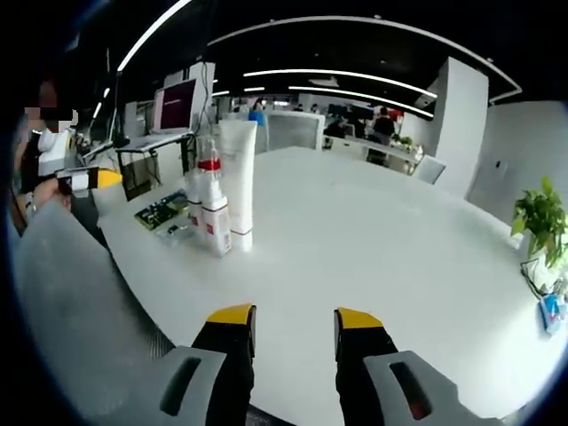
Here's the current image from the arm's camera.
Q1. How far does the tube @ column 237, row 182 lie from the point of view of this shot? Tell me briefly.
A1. The tube @ column 237, row 182 sits 226 millimeters from the camera.

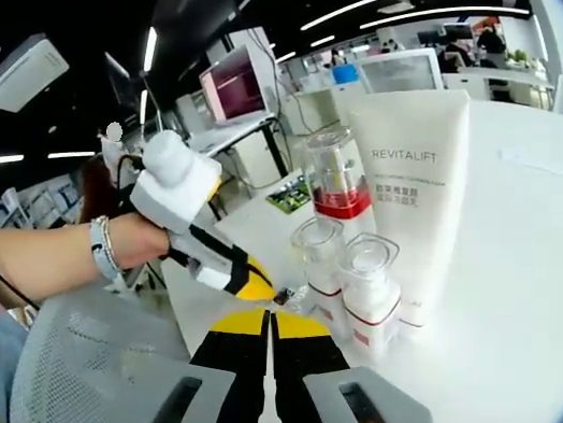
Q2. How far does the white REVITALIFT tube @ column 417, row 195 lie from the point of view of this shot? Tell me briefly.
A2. The white REVITALIFT tube @ column 417, row 195 sits 91 millimeters from the camera.

